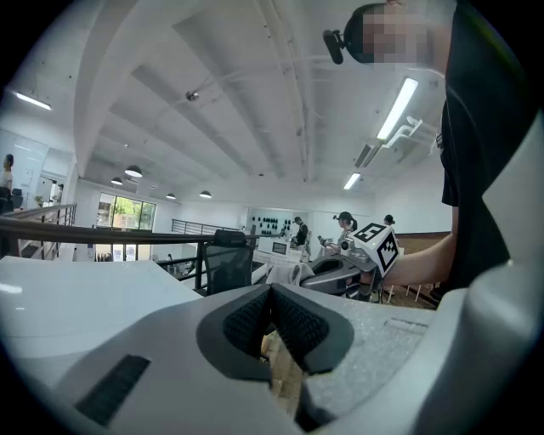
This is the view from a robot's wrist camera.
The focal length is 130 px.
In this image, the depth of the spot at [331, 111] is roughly 1.95m.
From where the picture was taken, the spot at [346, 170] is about 3.90m away.
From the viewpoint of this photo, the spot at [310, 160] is 3.63m away.
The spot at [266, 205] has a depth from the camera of 5.43m.
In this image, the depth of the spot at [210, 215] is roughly 5.88m.
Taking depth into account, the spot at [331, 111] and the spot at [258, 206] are 4.25m apart.
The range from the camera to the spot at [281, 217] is 5.82m.
